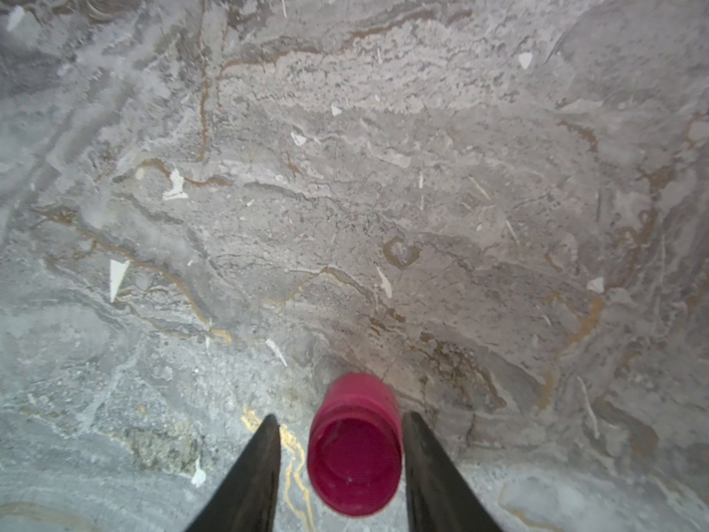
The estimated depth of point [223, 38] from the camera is 12.9 centimetres.
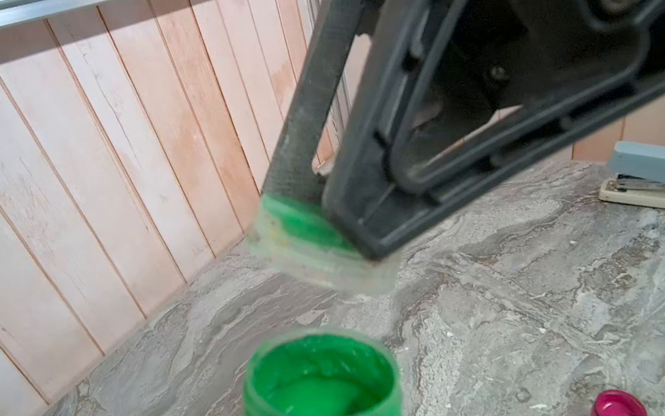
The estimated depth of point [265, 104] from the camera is 68.7 centimetres.
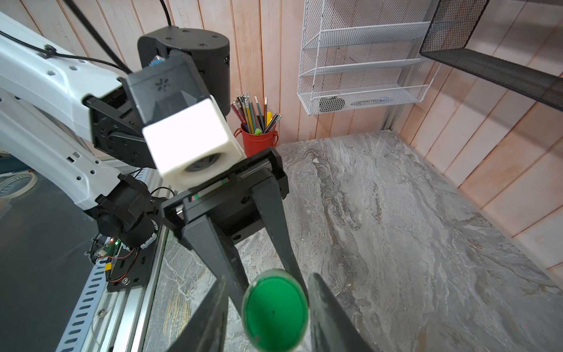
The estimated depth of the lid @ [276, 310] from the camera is 9.2 centimetres.
